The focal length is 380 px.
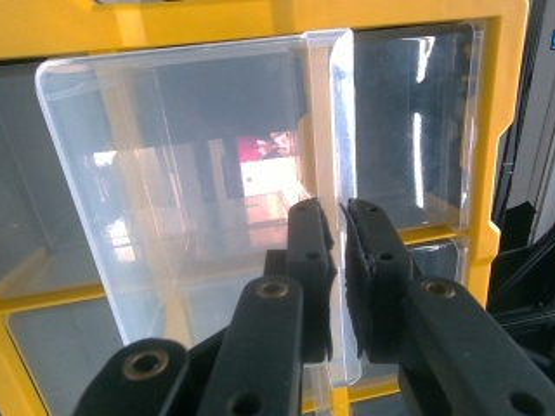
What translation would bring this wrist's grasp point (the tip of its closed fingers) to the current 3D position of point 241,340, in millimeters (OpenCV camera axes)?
(-22, 13, -54)

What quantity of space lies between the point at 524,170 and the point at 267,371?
104.18 inches

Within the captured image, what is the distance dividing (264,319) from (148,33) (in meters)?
0.146

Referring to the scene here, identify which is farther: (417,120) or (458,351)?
(417,120)

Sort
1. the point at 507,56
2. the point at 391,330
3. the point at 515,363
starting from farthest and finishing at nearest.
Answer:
the point at 507,56, the point at 391,330, the point at 515,363

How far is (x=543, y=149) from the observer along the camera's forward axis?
2159mm

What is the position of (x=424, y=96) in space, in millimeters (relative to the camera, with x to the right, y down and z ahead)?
(81, -62, 202)

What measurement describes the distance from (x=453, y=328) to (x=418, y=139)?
172 mm

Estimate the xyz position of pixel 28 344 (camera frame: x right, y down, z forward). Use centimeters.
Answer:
(-14.2, 7.8, 22.3)

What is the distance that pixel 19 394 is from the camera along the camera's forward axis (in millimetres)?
220

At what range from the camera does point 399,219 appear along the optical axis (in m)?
0.227

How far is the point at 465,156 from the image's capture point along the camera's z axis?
21.3 cm

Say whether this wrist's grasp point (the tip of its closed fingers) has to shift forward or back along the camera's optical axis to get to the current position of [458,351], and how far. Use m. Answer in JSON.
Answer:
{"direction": "back", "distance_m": 0.059}

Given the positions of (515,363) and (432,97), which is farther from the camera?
(432,97)

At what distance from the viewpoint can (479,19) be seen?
18.3 centimetres

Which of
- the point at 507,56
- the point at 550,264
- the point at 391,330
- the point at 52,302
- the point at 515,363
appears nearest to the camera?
the point at 515,363

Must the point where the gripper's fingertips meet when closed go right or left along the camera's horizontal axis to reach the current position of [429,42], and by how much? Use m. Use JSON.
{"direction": "right", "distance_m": 0.062}

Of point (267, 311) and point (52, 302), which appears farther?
point (52, 302)

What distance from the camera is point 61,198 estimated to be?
0.638ft

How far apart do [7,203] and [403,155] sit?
0.689 ft

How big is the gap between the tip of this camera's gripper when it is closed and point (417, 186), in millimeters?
130

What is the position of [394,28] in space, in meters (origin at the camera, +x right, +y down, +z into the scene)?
(0.059, -0.090, 0.184)

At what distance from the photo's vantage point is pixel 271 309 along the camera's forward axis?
6.7cm

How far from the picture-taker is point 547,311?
1663 millimetres

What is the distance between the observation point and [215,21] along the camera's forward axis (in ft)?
0.539

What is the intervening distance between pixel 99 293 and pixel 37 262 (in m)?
0.035
